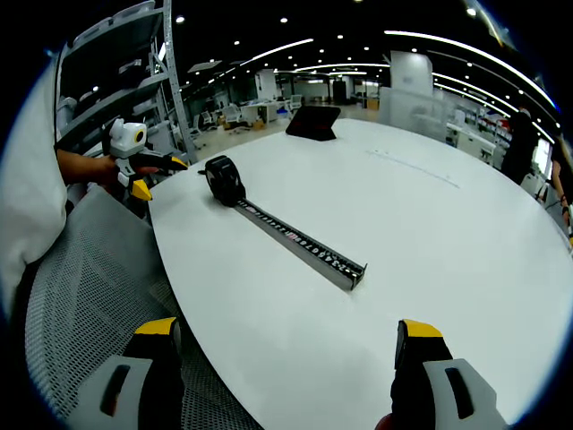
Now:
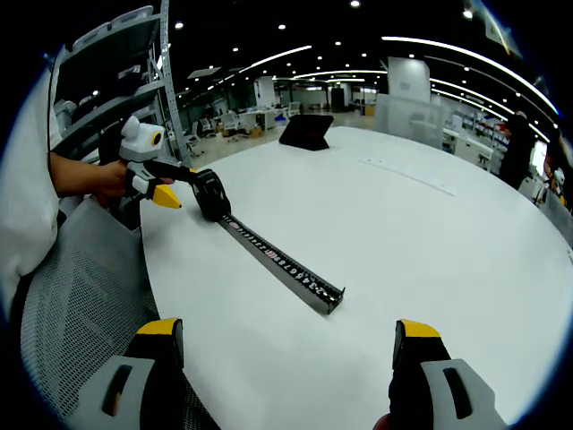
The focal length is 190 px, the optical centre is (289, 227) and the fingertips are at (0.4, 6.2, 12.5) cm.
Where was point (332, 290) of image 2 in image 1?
[354, 267]
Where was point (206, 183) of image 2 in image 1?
[222, 168]
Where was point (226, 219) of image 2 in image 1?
[241, 204]
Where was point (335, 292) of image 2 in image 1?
[357, 268]
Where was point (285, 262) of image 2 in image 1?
[306, 242]
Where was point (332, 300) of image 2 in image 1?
[355, 276]
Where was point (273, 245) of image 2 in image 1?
[292, 226]
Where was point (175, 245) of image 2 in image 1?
[188, 231]
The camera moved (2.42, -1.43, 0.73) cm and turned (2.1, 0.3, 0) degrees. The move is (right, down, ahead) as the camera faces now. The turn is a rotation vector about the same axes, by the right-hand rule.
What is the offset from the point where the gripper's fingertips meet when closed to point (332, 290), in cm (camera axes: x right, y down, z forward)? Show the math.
Match in image 1: (354, 267)
Lens distortion: too large to triangulate
Depth by eye ≈ 18.1 cm
Right of the camera ≈ 4.3 cm
Down from the camera ≈ 6.4 cm
Offset = (right, down, depth) - fingertips = (4.3, 6.4, 18.1) - (0.4, 6.2, 12.5) = (3.9, 0.2, 5.6) cm
Between the fingers? no
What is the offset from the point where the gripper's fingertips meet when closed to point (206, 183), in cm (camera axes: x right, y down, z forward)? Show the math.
Match in image 1: (222, 168)
Lens distortion: too large to triangulate
Depth by eye ≈ 29.5 cm
Right of the camera ≈ -14.1 cm
Down from the camera ≈ -7.5 cm
Offset = (right, down, depth) - fingertips = (-14.1, -7.5, 29.5) - (0.4, 6.2, 12.5) = (-14.5, -13.7, 17.0) cm
Between the fingers? no
